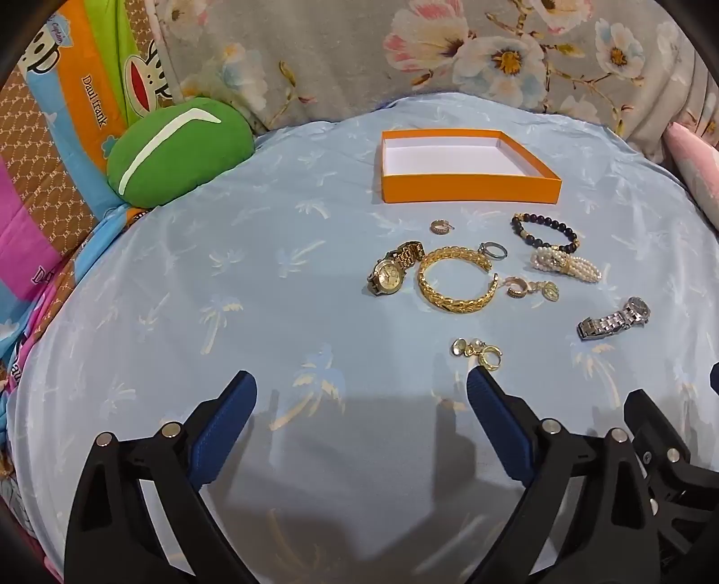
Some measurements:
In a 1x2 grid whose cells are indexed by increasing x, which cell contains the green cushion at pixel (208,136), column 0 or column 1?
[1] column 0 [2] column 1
[1] column 0
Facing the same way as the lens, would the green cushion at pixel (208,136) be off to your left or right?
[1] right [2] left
[2] left
